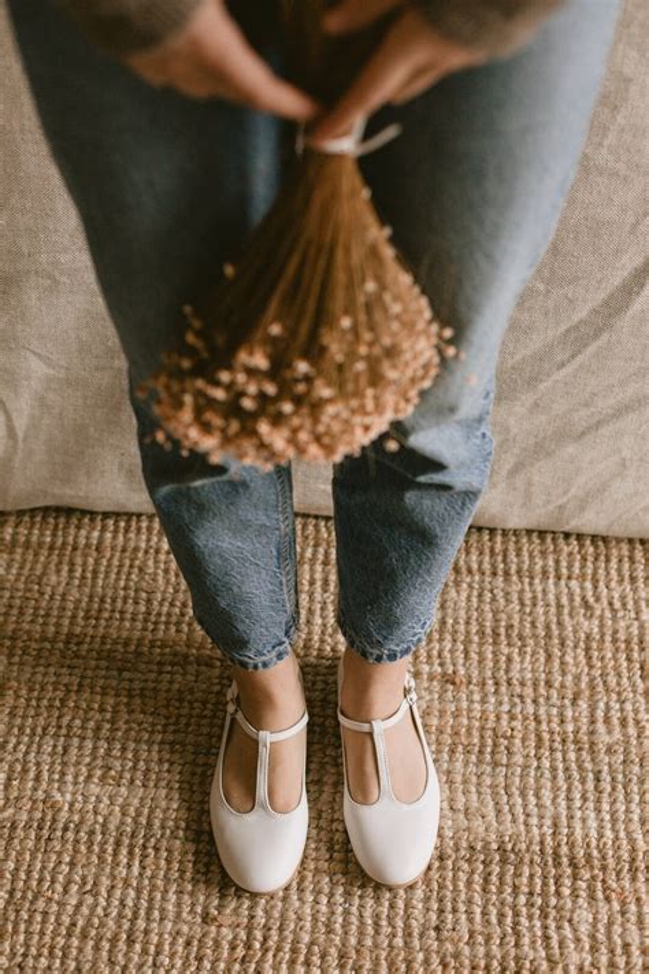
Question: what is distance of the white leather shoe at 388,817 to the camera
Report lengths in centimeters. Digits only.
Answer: 112.3

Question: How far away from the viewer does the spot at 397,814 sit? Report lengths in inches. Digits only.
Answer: 44.3

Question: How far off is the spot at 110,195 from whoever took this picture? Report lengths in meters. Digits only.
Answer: 0.797

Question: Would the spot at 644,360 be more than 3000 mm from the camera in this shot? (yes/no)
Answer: No

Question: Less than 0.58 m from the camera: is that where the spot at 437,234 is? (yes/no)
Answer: No

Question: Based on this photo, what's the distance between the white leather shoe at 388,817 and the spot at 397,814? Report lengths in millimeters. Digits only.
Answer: 9

